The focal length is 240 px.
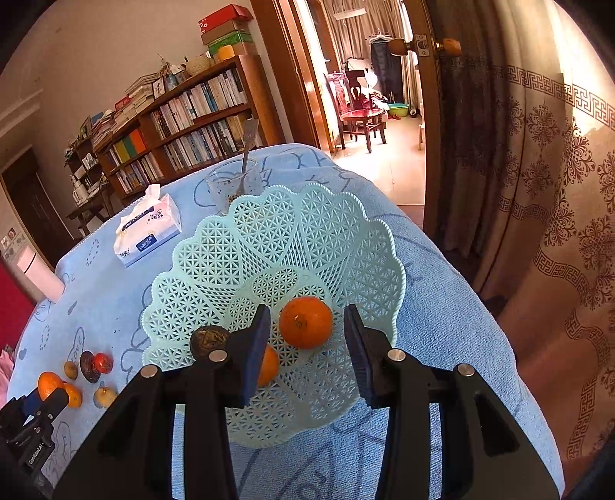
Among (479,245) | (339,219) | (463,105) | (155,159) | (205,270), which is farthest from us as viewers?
(155,159)

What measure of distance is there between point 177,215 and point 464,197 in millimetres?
990

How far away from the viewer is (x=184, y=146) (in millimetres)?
1257

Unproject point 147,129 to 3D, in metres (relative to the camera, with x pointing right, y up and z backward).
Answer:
(-1.037, 0.805, -1.149)

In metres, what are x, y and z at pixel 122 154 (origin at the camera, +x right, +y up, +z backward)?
(-1.507, 0.810, -1.400)

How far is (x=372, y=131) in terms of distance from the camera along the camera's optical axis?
247.7 centimetres

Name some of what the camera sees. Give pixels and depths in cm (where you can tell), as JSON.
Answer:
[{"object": "dark fruit", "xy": [210, 339], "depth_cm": 16.8}, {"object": "patterned curtain", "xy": [557, 231]}, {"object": "orange", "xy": [306, 322], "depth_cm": 14.9}, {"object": "basket", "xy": [269, 231], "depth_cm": 23.8}]

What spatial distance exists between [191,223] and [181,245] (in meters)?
0.16

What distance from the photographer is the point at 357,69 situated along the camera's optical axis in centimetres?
340.3

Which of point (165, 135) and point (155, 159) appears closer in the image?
point (165, 135)

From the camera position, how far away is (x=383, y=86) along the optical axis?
131.40 inches

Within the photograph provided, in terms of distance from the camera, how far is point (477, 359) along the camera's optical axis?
10.8 cm

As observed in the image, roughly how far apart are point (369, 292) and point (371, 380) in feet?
0.31

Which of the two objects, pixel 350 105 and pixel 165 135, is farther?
pixel 350 105

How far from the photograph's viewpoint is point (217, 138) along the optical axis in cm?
118.5

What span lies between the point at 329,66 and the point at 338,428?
449.0 cm

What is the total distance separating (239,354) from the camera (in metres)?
0.08

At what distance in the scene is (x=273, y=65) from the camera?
975mm
